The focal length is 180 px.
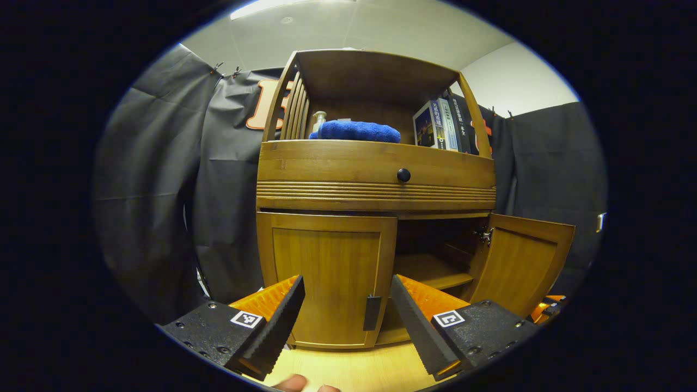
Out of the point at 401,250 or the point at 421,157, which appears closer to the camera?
the point at 421,157

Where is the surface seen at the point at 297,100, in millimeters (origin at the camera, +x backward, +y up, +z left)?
(-533, 407, 186)

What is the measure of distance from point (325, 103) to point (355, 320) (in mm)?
922

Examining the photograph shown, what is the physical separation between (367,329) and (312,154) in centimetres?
46.3

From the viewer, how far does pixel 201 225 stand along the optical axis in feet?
1.51

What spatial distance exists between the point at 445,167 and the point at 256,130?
28.46 inches

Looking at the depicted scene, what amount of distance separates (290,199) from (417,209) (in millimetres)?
233

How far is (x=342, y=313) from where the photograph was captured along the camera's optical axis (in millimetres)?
316

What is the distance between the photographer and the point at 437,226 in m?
0.58

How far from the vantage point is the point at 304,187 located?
0.30 m

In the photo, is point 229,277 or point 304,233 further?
point 229,277

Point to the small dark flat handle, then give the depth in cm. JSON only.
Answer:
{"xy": [372, 312], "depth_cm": 29.5}

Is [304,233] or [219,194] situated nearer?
[304,233]

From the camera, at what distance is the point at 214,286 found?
47.5 cm

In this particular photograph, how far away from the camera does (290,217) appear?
0.30 m

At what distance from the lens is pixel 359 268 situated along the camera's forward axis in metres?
0.31

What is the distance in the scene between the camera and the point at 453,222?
1.570 ft

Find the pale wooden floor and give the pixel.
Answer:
(348, 370)

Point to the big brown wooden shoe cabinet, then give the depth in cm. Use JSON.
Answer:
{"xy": [375, 179], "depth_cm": 30.6}

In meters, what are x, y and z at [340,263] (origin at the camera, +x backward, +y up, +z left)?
(-0.308, -0.141, 0.015)
